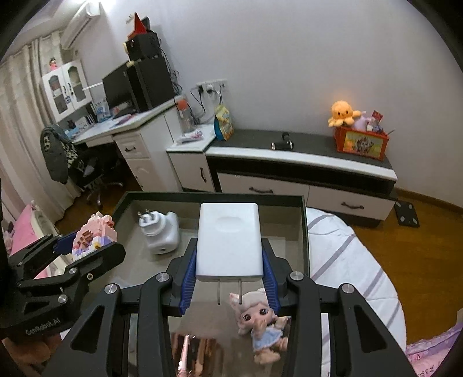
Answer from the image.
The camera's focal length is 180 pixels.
After the wrist spins the camera 180 degrees about its viewing axis, where does the orange plush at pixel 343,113 appear, right or left? Left
Would rotating the camera to the left push the orange plush further from the centre of view? Yes
If this photo were mirrored left to right, would the toy bin at pixel 369,144 end up on the left half? Yes
